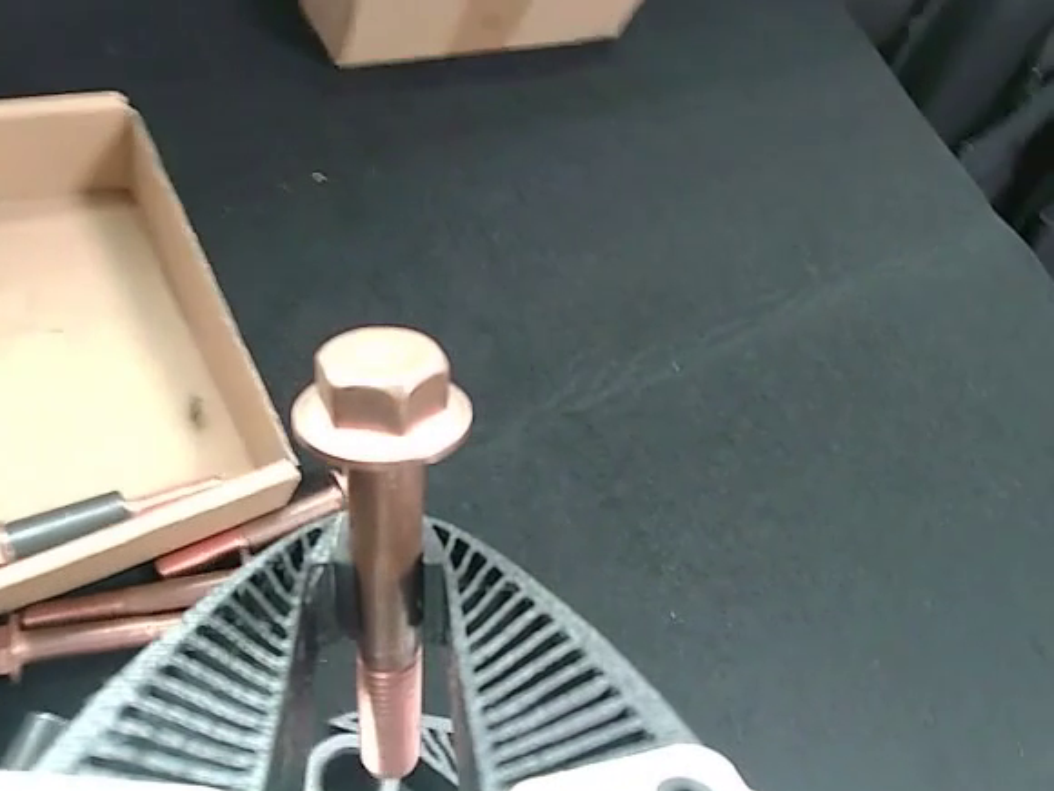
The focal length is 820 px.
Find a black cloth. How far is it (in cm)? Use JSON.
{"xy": [745, 328], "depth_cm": 42.2}
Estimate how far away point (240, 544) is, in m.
0.270
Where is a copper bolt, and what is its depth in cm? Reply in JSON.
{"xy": [382, 413], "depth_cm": 10.3}
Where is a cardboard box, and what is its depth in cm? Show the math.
Pixel: (62, 326)
Opposite edges: (94, 95), (94, 579)
Apparent size = 579 - 95 = 484 px
Actual size: about 16.3 cm
Depth = focal length * actual size / apparent size = 820 * 16.3 / 484 = 27.6 cm
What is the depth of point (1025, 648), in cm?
39.6
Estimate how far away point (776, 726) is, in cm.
32.8
